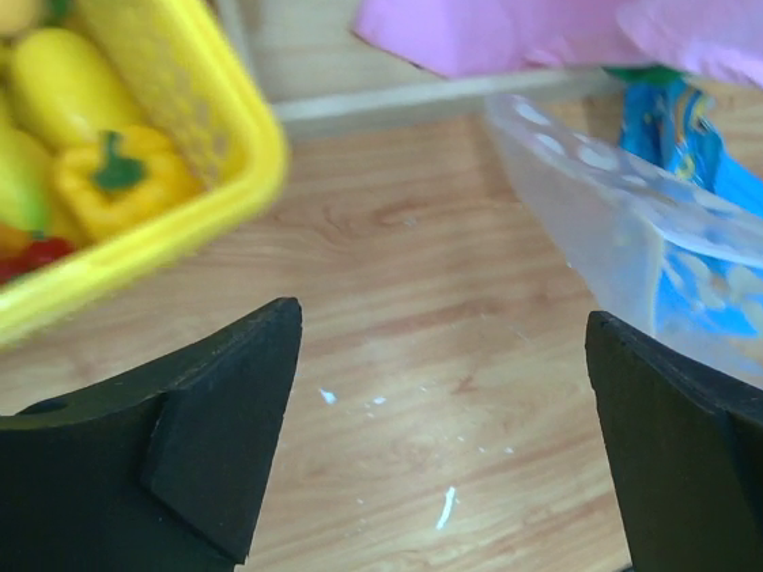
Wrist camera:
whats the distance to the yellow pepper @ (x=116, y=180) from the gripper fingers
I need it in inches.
About 9.6 in
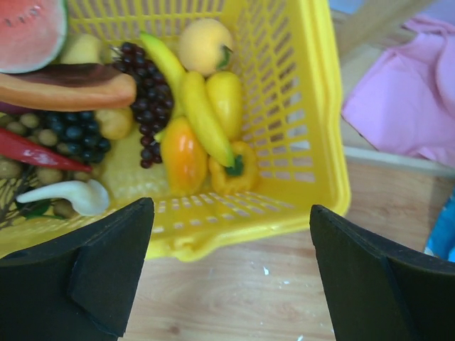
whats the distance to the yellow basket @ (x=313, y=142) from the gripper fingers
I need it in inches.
About 5.5 in
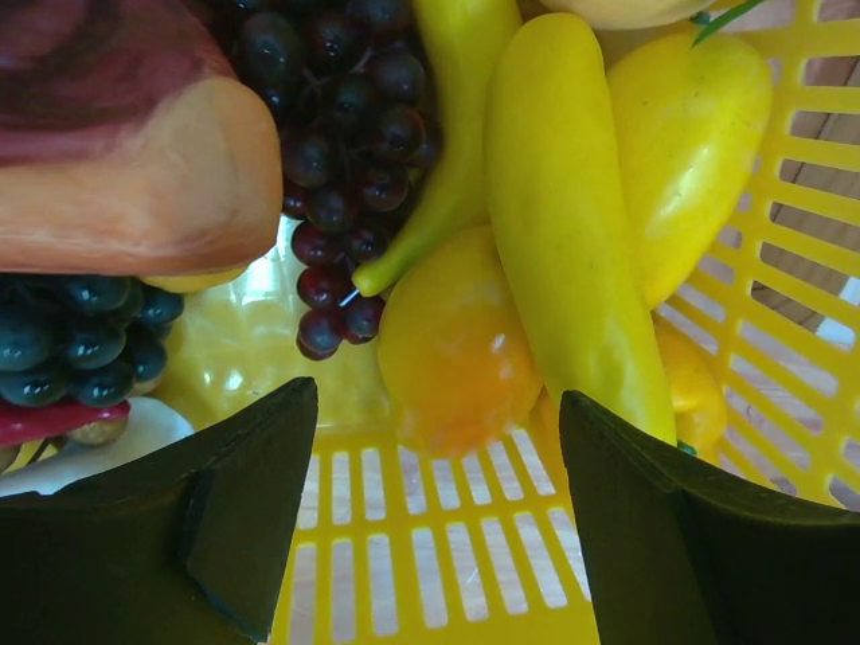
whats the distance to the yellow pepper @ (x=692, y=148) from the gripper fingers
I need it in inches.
About 4.1 in
